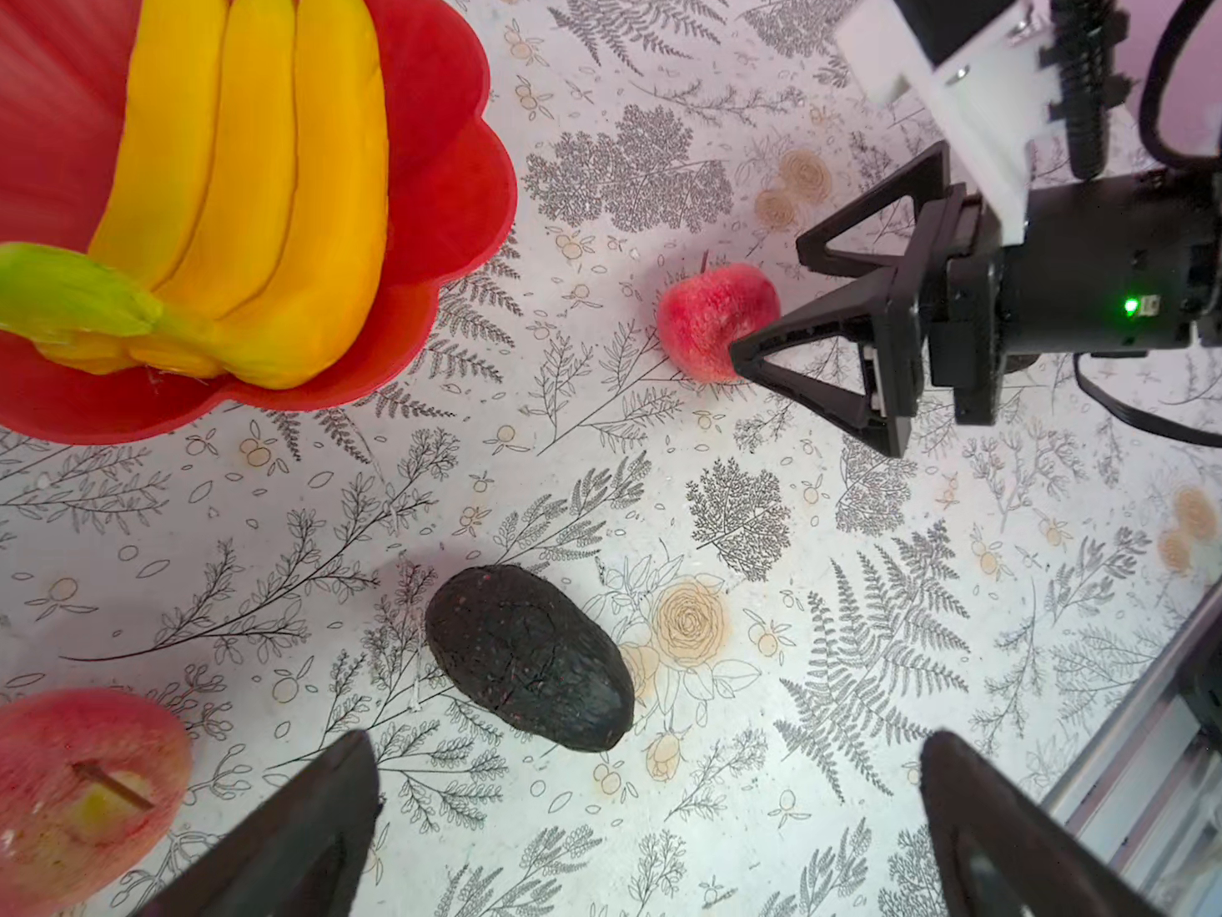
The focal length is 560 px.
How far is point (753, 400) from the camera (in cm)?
32.6
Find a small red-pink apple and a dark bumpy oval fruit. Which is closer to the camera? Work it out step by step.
Small red-pink apple: at (718, 306), depth: about 27.5 cm
Dark bumpy oval fruit: at (524, 654), depth: about 20.8 cm
Depths: 20.8 < 27.5
Closer: dark bumpy oval fruit
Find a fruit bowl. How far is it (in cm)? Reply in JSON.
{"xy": [7, 7], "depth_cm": 23.8}
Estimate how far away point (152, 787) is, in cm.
18.1
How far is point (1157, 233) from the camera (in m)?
0.18
